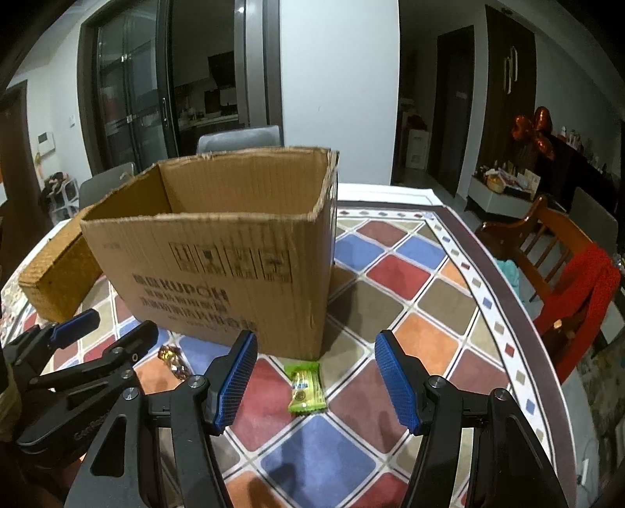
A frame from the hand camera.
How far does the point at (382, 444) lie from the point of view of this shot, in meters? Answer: 0.151 meters
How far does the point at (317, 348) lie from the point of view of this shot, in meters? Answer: 0.200 meters
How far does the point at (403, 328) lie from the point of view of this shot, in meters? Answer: 0.240 meters
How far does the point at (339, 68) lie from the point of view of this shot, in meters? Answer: 0.880 meters
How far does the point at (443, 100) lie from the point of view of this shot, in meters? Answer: 2.207 meters
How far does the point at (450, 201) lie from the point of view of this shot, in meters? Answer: 2.276 meters
